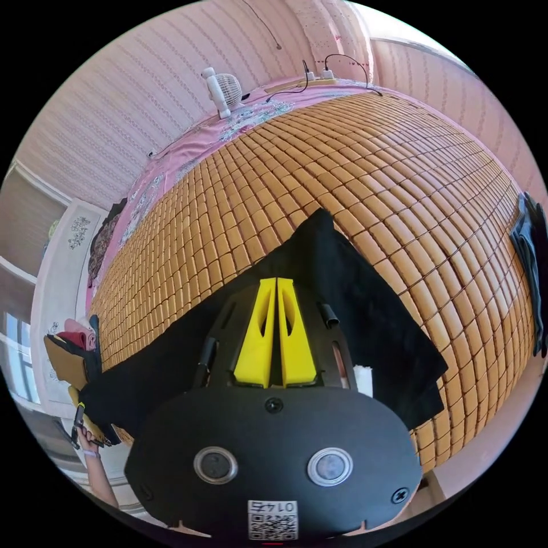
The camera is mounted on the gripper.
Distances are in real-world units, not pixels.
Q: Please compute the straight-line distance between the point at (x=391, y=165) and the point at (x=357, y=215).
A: Around 13.6 cm.
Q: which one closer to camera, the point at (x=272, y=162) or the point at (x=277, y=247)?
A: The point at (x=277, y=247).
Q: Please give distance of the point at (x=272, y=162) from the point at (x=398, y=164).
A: Around 23.9 cm.
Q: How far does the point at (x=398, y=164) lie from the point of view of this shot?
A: Around 17.8 cm.
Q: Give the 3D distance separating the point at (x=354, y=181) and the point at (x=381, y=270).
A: Around 14.4 cm.
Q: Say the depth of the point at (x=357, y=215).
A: Around 18.4 cm.
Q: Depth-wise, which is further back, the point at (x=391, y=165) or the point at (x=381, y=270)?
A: The point at (x=391, y=165).
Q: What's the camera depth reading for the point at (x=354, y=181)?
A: Around 19.9 cm.
